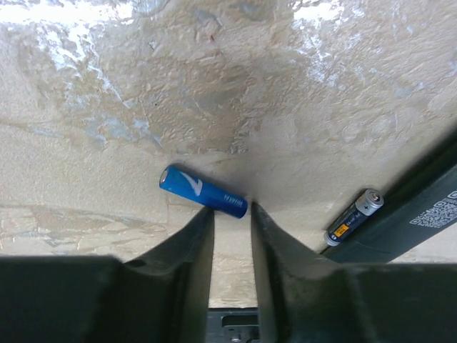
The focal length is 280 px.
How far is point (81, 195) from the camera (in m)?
0.138
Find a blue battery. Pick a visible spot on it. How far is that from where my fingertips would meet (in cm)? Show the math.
Where the fingertips would meet: pixel (231, 209), depth ≈ 14.9 cm
Blue battery: pixel (176, 181), depth ≈ 12.1 cm
Ahead = object depth - fingertip depth = 12.1 - 14.9 = -2.8 cm
Right of the fingertips ≈ -2.3 cm
Down from the fingertips ≈ -1.5 cm
Distance = sqrt(ahead^2 + right^2 + down^2) = sqrt((-2.8)^2 + (-2.3)^2 + (-1.5)^2) = 3.9 cm
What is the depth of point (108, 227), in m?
0.161
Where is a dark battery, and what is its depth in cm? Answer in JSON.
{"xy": [370, 201], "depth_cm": 13.4}
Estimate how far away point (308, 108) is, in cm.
10.2
